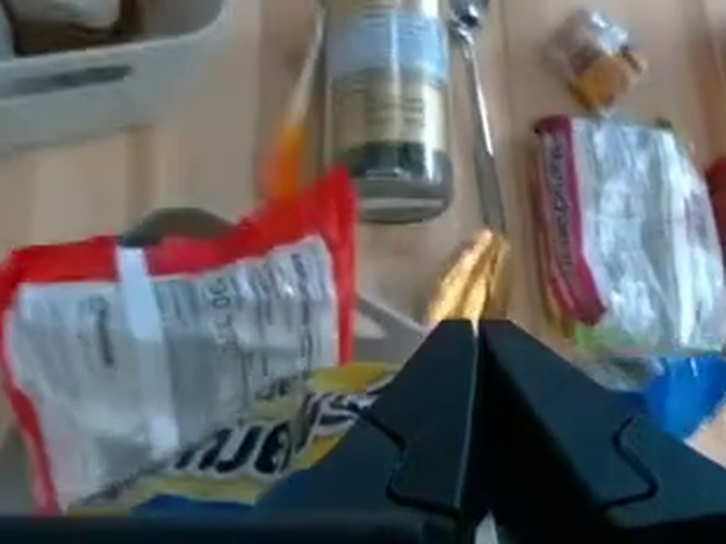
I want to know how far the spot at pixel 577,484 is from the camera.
~66 millimeters
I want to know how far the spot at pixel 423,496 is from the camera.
~62 millimeters
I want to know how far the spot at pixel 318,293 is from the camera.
~238 millimeters
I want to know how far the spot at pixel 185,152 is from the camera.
~346 millimeters
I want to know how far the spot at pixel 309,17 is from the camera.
~388 millimeters
